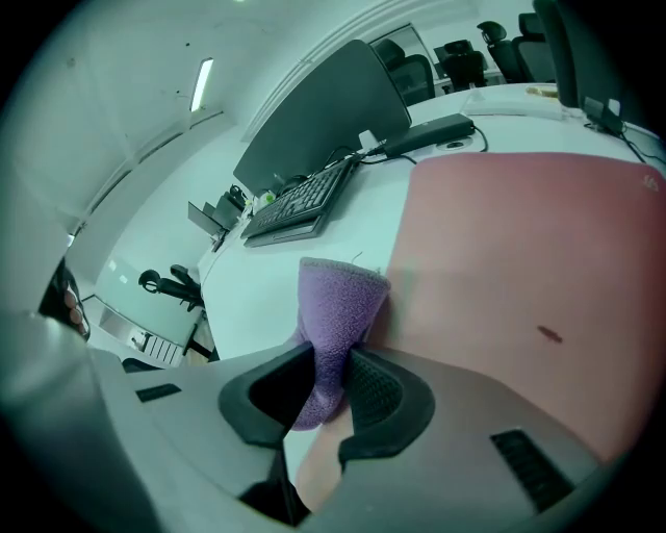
<question>What's the distance to the point at (303, 203) from the camera position?</question>
<answer>About 272 millimetres.</answer>
<question>Tell me how far into the scene the cloth at (338, 306) sits, measured from the camera.</question>
<answer>About 94 millimetres.</answer>
<question>Depth check: which is nearer the camera, the point at (416, 256) or the point at (416, 353)?</question>
<answer>The point at (416, 353).</answer>
<question>Which is closer to where the photo was taken from, the point at (306, 325) or the point at (415, 130)?</question>
<answer>The point at (306, 325).</answer>
